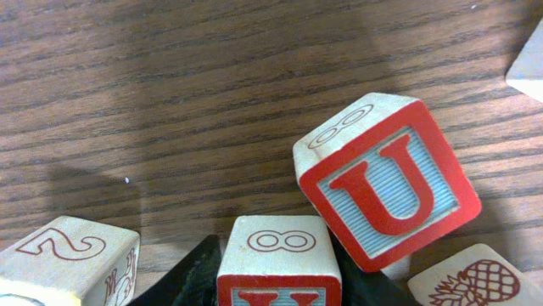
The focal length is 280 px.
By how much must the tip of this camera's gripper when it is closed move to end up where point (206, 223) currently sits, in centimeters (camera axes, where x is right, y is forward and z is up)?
(-2.2, 0.0, 1.0)

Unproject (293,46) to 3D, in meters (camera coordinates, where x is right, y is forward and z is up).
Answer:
(0.006, 0.081, 0.031)

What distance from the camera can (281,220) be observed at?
3.53 inches

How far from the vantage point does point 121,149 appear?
8.9 centimetres

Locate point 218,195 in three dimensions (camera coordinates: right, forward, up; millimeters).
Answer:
(-19, 93, -14)

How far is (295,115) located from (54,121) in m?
0.077

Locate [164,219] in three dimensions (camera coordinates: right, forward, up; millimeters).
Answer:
(-38, 95, -23)

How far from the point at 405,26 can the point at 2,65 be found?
12.0cm

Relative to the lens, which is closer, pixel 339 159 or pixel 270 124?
pixel 339 159

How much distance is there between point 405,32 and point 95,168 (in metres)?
0.105

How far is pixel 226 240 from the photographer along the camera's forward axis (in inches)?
3.81

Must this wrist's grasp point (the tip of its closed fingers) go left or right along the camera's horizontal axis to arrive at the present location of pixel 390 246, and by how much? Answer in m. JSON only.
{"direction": "right", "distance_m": 0.027}

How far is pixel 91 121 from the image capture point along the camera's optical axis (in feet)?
0.285

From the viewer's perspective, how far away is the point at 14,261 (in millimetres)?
74

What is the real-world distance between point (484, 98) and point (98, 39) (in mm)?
117

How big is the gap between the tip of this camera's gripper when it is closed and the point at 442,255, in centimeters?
6.0

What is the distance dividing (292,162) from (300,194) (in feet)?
0.037

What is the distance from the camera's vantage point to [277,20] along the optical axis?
79mm

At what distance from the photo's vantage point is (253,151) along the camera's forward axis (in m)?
0.089

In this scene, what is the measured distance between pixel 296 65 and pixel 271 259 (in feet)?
0.181

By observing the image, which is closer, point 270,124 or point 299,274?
point 299,274

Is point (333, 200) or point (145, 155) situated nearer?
point (333, 200)

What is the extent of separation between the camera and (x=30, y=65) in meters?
0.083

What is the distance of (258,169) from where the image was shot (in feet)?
0.298
